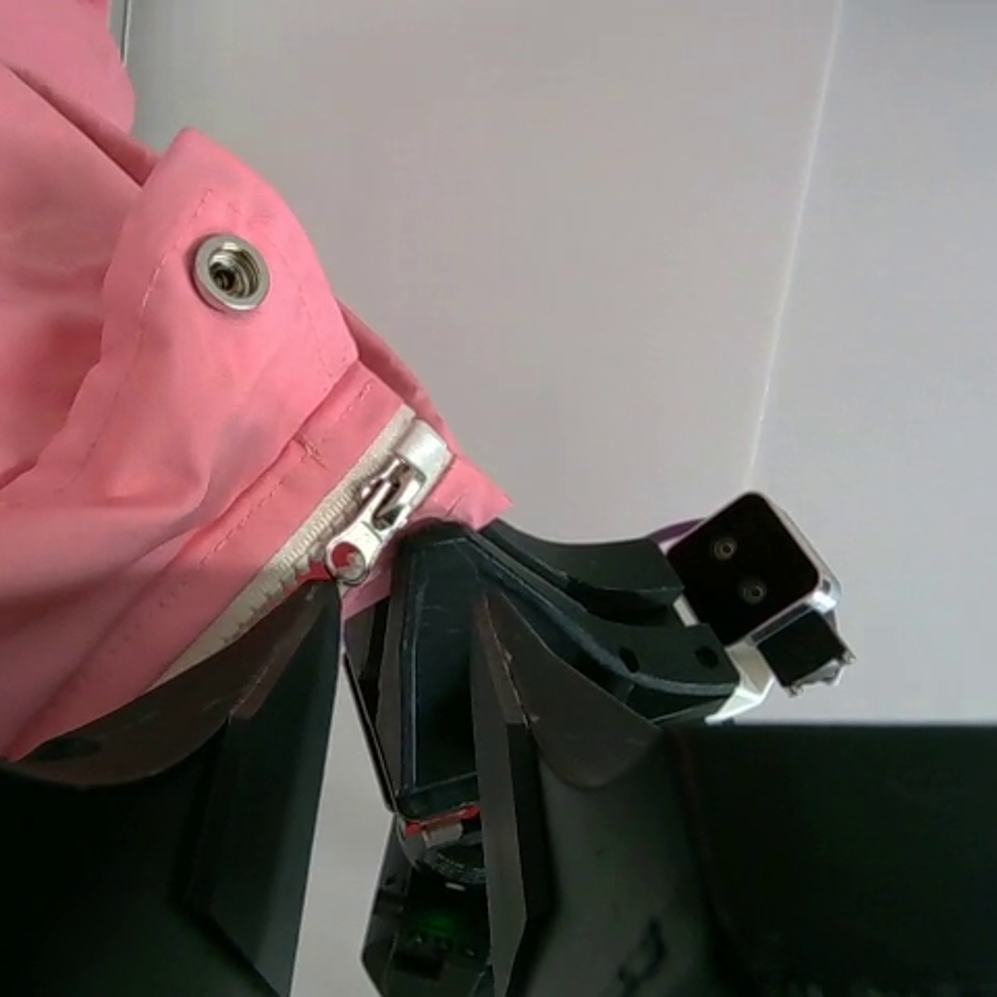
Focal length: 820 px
(1) Length of the slider (longest side)? Use m. Just the number.
Solution: 0.030
(2) Find the depth of the slider. Use m. Just the number.
Solution: 0.142
